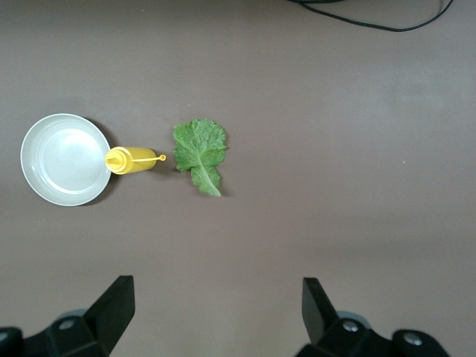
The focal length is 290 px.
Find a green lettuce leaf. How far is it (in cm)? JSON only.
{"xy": [201, 148], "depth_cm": 60.9}
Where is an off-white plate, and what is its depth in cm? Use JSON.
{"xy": [65, 148], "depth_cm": 62.6}
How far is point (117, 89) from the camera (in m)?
0.62
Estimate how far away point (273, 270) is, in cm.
65.4
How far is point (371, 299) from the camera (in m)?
0.66
